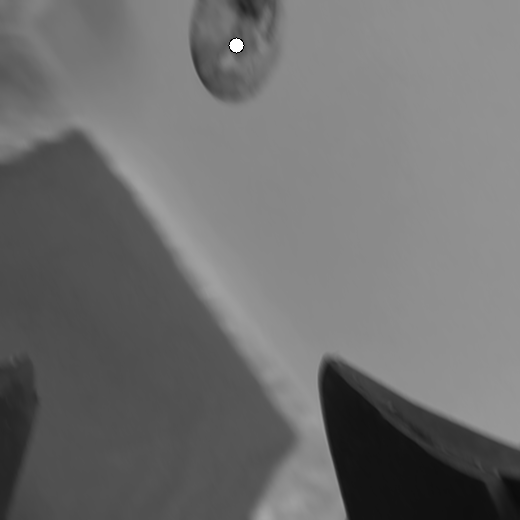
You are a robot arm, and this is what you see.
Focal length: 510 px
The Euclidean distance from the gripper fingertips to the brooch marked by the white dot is 10.9 cm.
